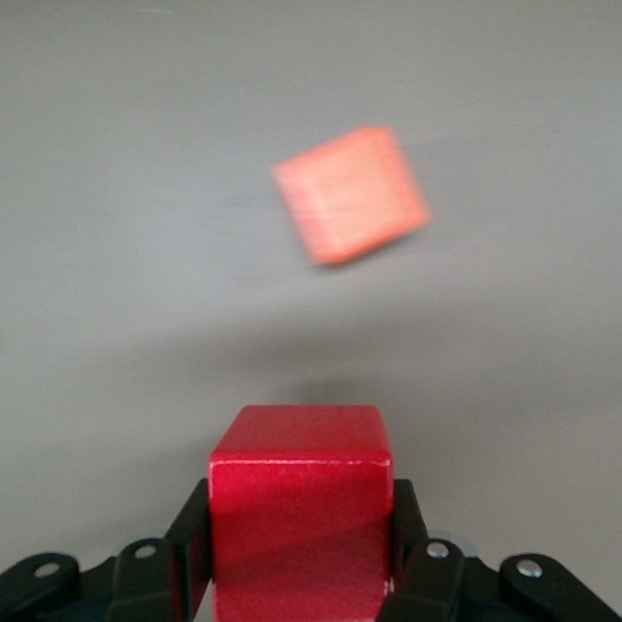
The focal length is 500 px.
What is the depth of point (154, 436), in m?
0.278
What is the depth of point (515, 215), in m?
0.291
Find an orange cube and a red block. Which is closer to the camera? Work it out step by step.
Orange cube: pixel (350, 191), depth ≈ 23.5 cm
Red block: pixel (301, 473), depth ≈ 13.7 cm
Depths: 13.7 < 23.5
Closer to the camera: red block
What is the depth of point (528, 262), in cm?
29.4
